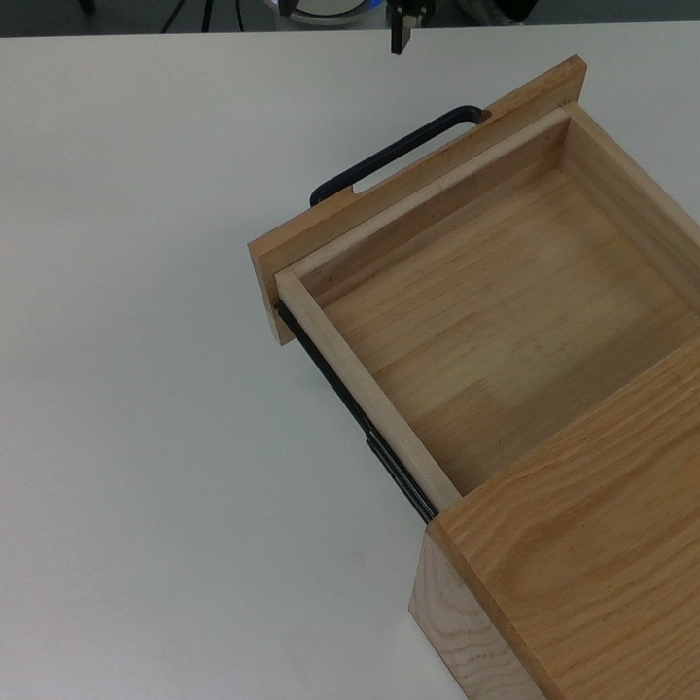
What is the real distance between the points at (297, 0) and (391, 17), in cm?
9.5
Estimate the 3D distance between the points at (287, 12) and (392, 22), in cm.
9.3
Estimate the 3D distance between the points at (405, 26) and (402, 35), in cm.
1.0
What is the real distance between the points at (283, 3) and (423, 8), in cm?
12.0
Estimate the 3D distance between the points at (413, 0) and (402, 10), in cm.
1.4
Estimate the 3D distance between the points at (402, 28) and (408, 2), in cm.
2.6
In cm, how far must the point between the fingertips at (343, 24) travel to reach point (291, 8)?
4.3
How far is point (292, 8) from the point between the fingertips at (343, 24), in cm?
4.3
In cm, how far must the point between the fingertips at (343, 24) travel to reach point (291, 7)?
4.3
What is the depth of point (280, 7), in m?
0.655
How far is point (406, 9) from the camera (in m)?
0.606
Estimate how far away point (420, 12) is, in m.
0.598
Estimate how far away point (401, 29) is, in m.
0.628
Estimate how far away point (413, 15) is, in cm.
62.5
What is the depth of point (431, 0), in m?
0.592
